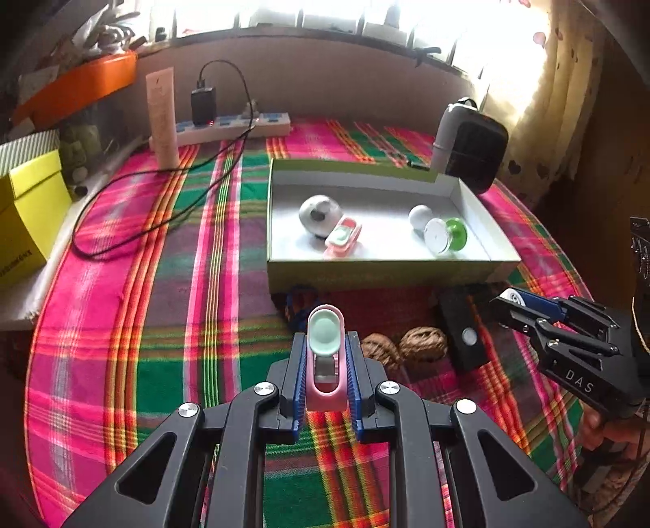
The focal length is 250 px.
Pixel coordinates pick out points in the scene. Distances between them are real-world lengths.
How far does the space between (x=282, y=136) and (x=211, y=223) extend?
243 mm

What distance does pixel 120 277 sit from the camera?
0.540ft

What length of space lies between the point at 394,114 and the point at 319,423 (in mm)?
666

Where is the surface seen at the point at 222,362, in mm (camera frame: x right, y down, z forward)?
(-65, 54, 141)

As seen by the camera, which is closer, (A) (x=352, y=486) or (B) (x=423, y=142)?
(A) (x=352, y=486)

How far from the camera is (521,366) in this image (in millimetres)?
160

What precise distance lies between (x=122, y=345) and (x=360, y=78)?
0.64m

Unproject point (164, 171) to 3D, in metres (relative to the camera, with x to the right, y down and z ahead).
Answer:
(-0.219, -0.143, 0.268)

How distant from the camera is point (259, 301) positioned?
0.17 meters

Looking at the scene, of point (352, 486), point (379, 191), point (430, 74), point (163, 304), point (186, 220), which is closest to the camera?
point (352, 486)

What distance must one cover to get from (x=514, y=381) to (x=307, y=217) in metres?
0.23

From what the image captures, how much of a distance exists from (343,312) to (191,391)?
11.6 centimetres

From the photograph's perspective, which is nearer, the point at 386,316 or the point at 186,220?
the point at 386,316

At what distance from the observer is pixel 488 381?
0.15 metres

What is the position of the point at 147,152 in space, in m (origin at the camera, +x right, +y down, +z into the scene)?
(-0.313, -0.217, 0.319)

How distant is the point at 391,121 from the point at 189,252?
23.31 inches

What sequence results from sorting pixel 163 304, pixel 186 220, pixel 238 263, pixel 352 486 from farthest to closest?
pixel 186 220 > pixel 238 263 > pixel 163 304 > pixel 352 486

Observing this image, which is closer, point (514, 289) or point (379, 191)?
point (514, 289)

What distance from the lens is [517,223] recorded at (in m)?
0.32

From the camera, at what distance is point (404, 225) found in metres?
0.25

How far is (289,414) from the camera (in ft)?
0.22

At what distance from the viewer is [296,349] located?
10.1 centimetres

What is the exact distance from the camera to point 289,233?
0.709ft
